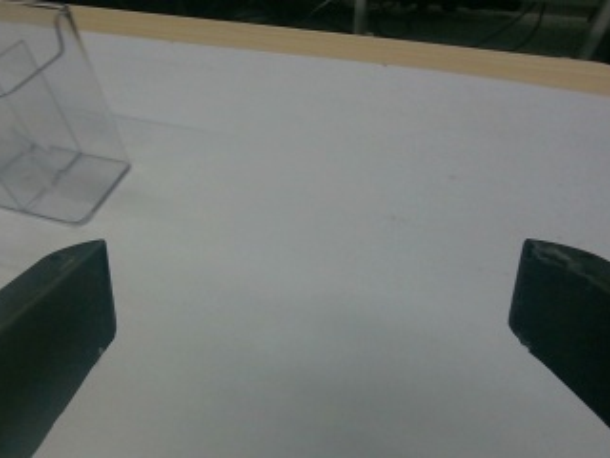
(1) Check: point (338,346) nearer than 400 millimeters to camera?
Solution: yes
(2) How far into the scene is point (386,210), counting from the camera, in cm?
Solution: The depth is 24.5 centimeters.
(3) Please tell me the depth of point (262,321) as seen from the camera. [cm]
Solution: Roughly 19.8 centimeters.
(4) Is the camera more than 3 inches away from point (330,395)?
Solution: yes
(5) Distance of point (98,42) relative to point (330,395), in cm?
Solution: Roughly 39.7 centimeters.
